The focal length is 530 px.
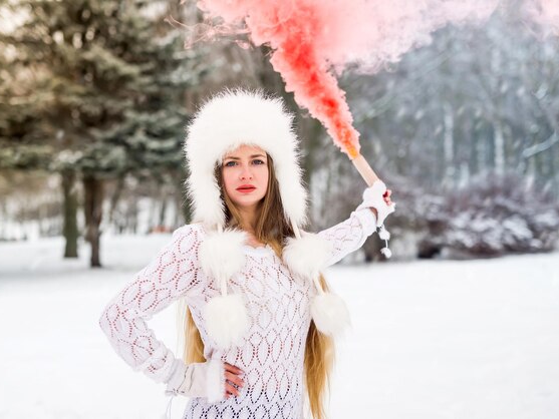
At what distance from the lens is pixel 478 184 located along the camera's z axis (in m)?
16.5

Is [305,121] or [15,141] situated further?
[305,121]

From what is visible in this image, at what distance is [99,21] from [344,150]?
1512 cm

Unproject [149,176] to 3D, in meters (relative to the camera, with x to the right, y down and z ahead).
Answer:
(-4.11, -1.03, 16.73)

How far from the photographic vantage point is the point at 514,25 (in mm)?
18318

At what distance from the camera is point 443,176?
2970cm

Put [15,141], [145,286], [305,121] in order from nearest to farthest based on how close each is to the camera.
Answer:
1. [145,286]
2. [15,141]
3. [305,121]

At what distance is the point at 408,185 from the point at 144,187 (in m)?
23.2

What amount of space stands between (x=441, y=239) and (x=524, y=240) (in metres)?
2.30

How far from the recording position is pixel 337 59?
2946 mm

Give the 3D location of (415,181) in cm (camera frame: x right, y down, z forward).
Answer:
(438, -89, 1722)

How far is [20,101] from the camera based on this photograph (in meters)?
13.9

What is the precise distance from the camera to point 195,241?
6.92 ft

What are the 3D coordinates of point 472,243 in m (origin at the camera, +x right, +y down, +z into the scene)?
(5.41, 0.94, 15.08)

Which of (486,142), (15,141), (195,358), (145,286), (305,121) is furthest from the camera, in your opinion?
(486,142)

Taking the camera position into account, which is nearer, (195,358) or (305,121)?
(195,358)

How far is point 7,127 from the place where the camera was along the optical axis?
1430 centimetres

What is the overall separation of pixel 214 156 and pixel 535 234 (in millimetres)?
15373

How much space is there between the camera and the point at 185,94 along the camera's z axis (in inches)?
744

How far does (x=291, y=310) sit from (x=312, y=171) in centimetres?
1564

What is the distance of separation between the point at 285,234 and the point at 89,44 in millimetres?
15137

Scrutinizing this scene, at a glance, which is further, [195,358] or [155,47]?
[155,47]

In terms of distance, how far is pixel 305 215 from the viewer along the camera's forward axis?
2.54 meters
